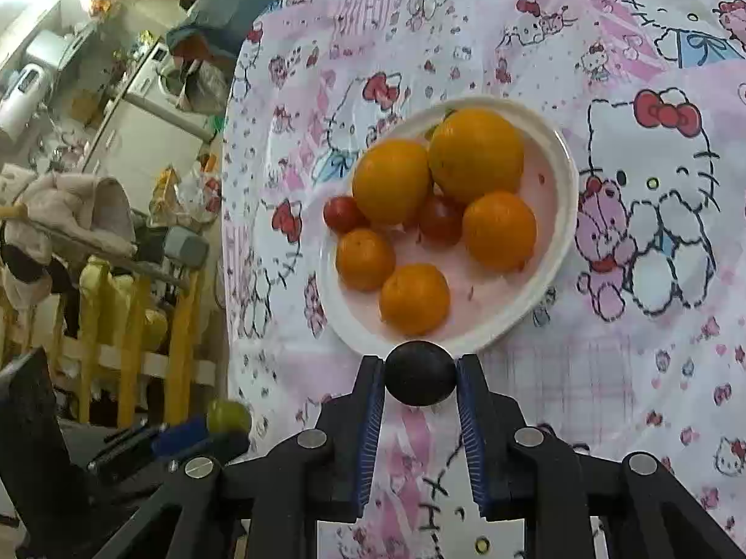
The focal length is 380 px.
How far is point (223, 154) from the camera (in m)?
0.46
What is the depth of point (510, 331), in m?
0.21
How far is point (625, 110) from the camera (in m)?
0.19
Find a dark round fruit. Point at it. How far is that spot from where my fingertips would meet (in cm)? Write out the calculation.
Where the fingertips would meet: pixel (423, 377), depth ≈ 12.9 cm
Dark round fruit: pixel (420, 373), depth ≈ 11.8 cm
Forward = object depth - fingertip depth = 11.8 - 12.9 = -1.1 cm
Right of the fingertips ≈ -0.1 cm
Down from the fingertips ≈ -0.4 cm
Total distance = sqrt(forward^2 + right^2 + down^2) = sqrt((-1.1)^2 + (-0.1)^2 + (-0.4)^2) = 1.2 cm
